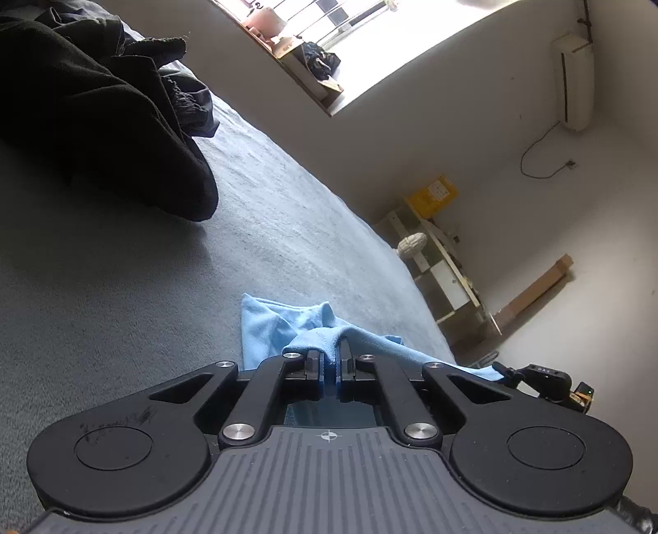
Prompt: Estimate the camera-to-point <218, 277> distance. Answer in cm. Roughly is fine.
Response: 24cm.

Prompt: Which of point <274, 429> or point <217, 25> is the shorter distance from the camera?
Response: Point <274, 429>.

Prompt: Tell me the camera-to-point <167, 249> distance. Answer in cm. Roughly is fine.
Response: 20cm.

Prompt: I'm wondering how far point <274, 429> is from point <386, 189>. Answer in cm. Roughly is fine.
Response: 177cm.

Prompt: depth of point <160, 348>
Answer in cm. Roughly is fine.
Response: 15cm.

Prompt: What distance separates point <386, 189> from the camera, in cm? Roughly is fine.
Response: 172cm.

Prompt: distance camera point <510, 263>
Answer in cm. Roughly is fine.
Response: 173cm.

